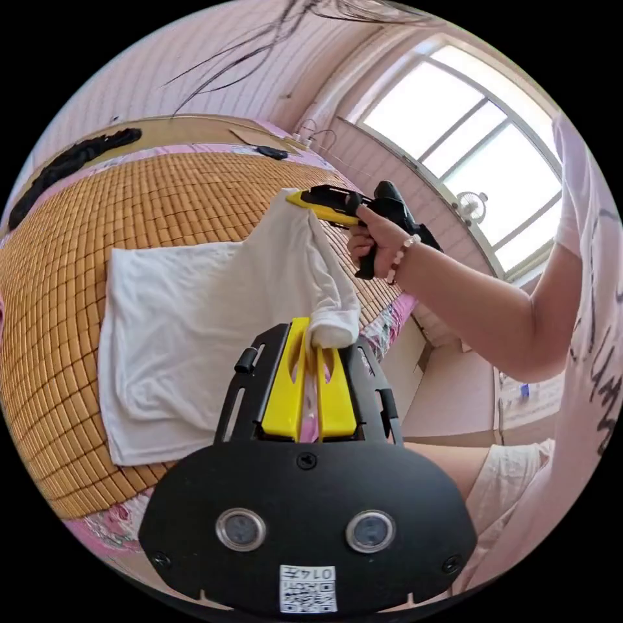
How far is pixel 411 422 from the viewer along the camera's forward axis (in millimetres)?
967

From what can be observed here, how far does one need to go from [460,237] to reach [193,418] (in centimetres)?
164.4

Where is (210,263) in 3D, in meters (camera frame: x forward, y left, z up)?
(0.275, 0.176, 0.094)

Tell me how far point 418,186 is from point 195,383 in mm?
1660

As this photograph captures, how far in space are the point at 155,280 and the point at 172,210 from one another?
0.185 metres

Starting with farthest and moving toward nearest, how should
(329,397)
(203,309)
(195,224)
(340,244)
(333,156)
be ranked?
1. (333,156)
2. (340,244)
3. (195,224)
4. (203,309)
5. (329,397)

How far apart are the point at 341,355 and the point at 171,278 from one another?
28.3cm

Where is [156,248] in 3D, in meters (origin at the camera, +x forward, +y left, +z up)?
(0.228, 0.267, 0.117)

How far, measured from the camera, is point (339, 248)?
48.9 cm

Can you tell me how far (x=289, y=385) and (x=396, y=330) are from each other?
475mm

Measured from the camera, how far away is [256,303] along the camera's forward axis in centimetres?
28.6

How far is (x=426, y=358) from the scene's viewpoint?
4.707ft

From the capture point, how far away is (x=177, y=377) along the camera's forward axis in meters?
0.184

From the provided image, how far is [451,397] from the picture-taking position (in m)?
0.885

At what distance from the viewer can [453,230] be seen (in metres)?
1.018

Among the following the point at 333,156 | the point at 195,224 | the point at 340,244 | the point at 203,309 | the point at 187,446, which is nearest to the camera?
the point at 187,446

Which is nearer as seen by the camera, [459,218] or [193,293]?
[193,293]

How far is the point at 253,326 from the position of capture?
269mm

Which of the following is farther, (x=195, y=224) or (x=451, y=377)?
(x=451, y=377)

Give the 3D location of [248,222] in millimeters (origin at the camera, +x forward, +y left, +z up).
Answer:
(363, 146, 215)

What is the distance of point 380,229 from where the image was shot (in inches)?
8.72

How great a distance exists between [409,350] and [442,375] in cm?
33.2

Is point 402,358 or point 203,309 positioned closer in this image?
point 203,309
